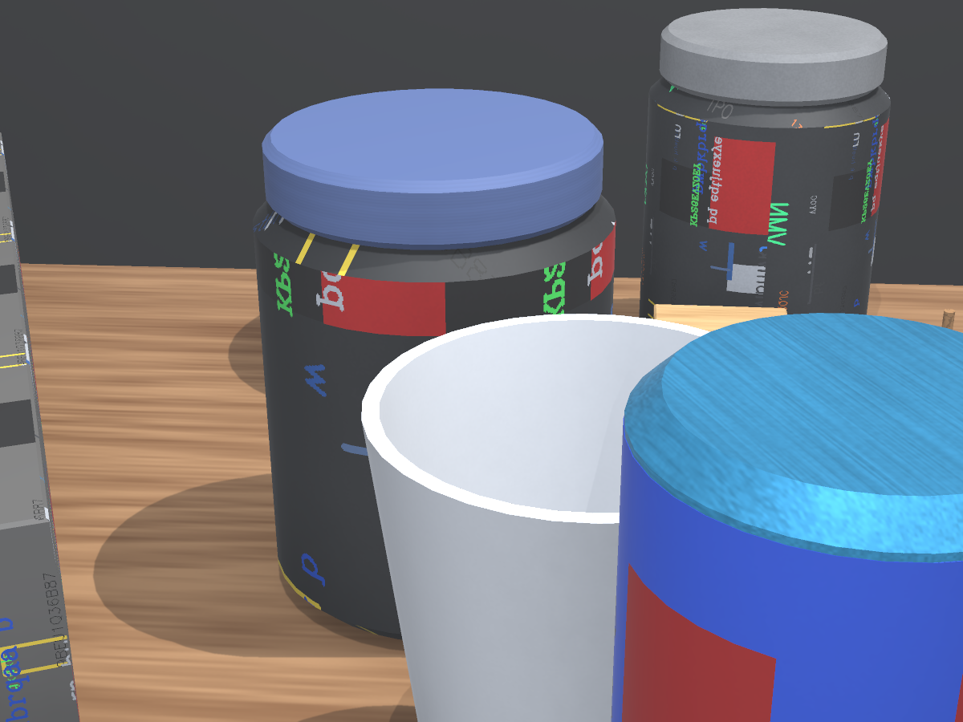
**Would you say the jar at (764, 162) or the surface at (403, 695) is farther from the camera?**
The jar at (764, 162), it's more distant.

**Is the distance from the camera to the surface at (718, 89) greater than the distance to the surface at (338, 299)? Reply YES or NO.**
YES

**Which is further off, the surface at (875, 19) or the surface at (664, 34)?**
The surface at (875, 19) is further.

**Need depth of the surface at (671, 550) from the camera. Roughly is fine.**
Around 16cm.

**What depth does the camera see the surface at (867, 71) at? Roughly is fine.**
43cm from the camera.

